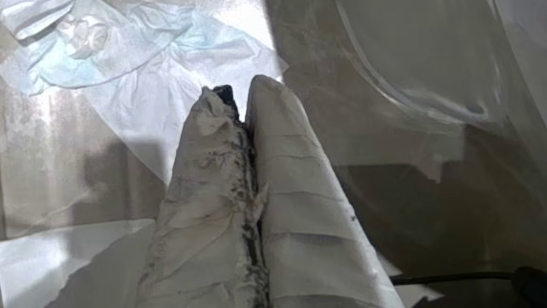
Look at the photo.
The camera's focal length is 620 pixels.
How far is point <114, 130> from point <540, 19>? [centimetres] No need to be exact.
About 47 centimetres, straight-line.
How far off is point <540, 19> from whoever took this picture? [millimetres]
It's 226 millimetres away.
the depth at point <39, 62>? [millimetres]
603 millimetres, roughly.
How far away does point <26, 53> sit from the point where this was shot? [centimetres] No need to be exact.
Point <26, 53> sits about 60 centimetres away.
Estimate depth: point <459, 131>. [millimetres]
Roughly 668 millimetres from the viewpoint.
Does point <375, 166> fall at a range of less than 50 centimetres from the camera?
No.
